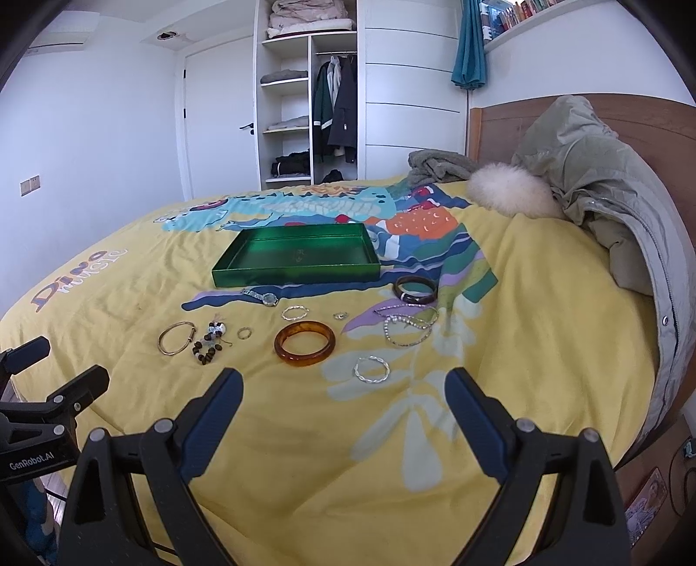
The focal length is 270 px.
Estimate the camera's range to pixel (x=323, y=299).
Close to 419 mm.
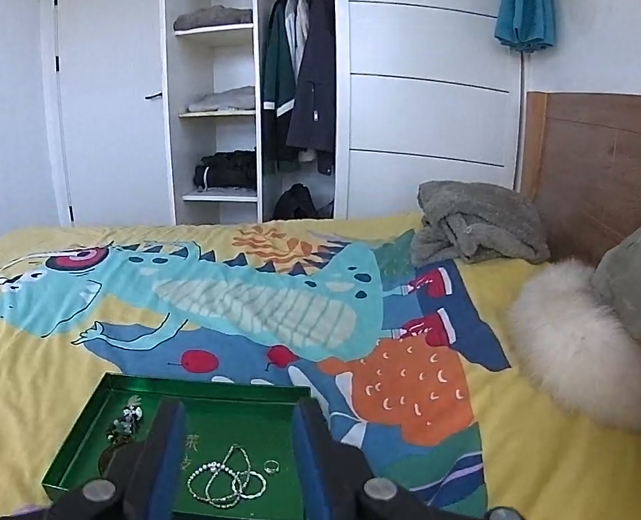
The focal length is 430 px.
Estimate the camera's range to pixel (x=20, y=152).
Close to 2061 mm.
